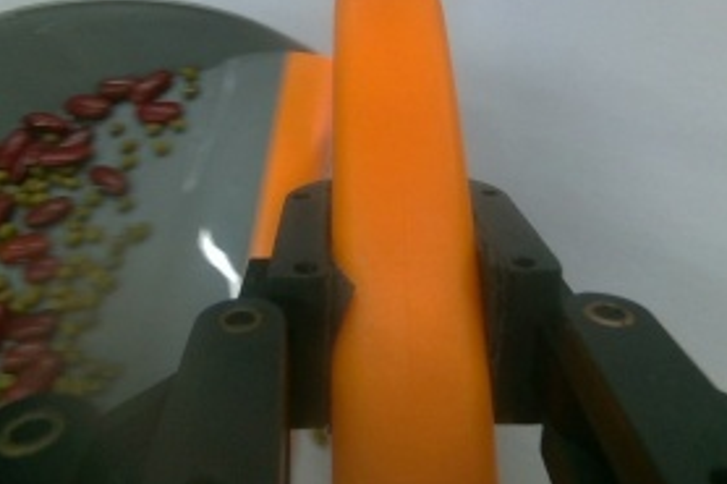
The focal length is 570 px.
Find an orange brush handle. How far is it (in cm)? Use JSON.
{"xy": [414, 456], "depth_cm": 7.1}
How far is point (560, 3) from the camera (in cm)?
20.1
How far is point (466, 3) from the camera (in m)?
0.205
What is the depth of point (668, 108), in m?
0.175
